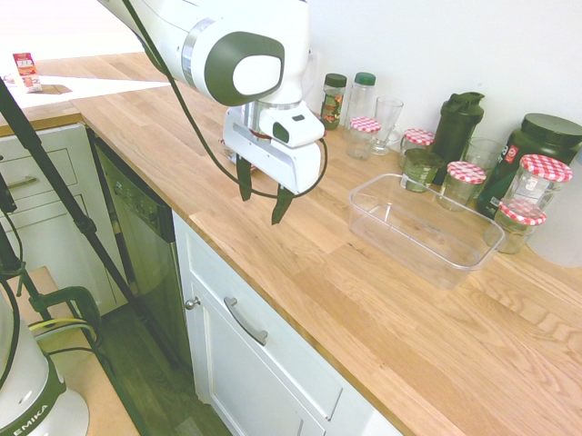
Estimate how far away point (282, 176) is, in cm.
55.5
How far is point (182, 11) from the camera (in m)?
0.435
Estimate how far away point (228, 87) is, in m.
0.407
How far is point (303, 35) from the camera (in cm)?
45.7
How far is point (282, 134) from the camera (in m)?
0.499
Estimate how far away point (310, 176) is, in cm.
53.3
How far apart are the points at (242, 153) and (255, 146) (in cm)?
4.5
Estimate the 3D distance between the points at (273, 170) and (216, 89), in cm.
18.1
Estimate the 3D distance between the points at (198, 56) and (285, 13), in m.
0.120
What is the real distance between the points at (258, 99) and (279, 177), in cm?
14.5
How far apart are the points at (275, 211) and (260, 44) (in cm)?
28.1
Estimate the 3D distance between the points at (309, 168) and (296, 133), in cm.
5.9
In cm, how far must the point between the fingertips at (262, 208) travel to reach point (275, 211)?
5.3
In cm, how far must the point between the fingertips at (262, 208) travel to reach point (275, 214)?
5.3
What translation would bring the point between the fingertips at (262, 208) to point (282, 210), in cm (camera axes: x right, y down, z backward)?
3.8, 0.4, 4.5
